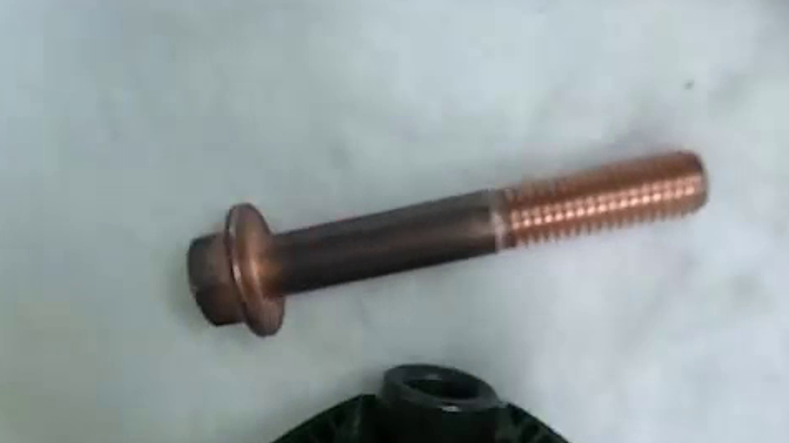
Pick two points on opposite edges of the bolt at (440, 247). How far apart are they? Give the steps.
True span ≈ 7.0 cm
Endpoints: (188, 278), (653, 221)
Apparent span = √((653 − 188)² + (278 − 221)²) = 468 px
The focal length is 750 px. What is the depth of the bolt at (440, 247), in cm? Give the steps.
Depth = focal length × true span / apparent span = 750 × 7.0 / 468 = 11.2 cm
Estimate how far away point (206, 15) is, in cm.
12.1
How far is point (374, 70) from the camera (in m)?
0.12
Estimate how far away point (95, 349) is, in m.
0.14
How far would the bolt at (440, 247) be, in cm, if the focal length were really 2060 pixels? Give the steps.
Depth = focal length × true span / apparent span = 2060 × 7.0 / 468 = 30.8 cm
